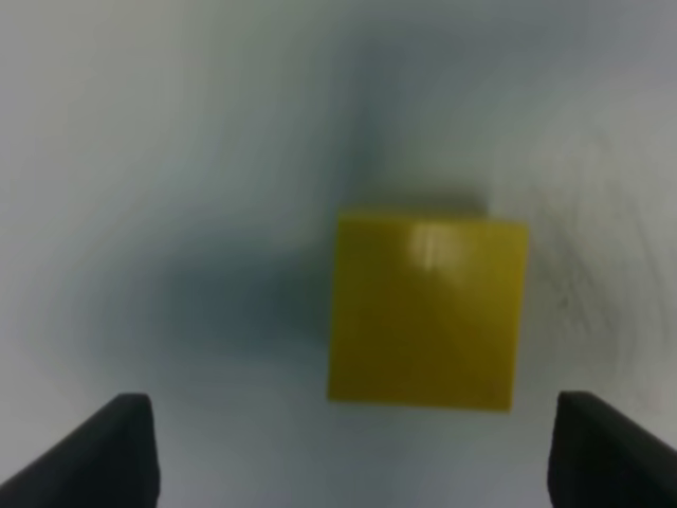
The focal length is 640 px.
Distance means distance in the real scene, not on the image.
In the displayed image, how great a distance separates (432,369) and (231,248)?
7.4 centimetres

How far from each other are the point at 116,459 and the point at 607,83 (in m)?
0.161

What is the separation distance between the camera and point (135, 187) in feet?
0.613

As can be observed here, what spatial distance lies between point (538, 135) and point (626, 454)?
11.3 centimetres

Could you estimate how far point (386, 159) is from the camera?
186 millimetres

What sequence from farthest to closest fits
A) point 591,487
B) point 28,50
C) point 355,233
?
point 28,50 → point 355,233 → point 591,487

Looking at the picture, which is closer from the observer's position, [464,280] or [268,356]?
[464,280]

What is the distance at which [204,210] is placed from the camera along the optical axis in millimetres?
188

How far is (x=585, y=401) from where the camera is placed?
4.21 inches

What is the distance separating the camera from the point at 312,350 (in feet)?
0.638

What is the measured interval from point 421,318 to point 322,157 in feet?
0.208

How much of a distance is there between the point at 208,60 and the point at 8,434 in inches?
4.99

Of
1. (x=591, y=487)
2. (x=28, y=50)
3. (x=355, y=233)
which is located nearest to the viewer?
(x=591, y=487)

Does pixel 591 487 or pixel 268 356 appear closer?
pixel 591 487

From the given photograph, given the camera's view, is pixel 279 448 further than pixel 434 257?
Yes

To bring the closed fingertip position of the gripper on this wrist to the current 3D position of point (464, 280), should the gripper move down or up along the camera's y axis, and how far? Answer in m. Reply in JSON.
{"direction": "up", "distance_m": 0.025}

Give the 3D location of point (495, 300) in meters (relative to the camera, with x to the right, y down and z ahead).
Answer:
(0.034, 0.009, 0.145)

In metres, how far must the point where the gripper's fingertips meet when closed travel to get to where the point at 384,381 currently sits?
0.024

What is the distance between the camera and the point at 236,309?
0.193 metres

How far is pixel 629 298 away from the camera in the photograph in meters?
0.192

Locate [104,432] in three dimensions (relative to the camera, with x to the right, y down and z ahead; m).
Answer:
(-0.036, 0.026, 0.098)

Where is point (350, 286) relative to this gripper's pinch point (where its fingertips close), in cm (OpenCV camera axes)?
(-0.2, -2.4, 2.2)

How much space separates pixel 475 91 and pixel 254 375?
106 mm

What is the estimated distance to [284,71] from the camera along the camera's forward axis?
183 mm

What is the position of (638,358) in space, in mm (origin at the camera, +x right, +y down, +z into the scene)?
(88, 30, 194)

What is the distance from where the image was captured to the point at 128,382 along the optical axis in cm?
19.4

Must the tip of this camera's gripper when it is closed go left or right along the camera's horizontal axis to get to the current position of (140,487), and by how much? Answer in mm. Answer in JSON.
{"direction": "left", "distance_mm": 35}
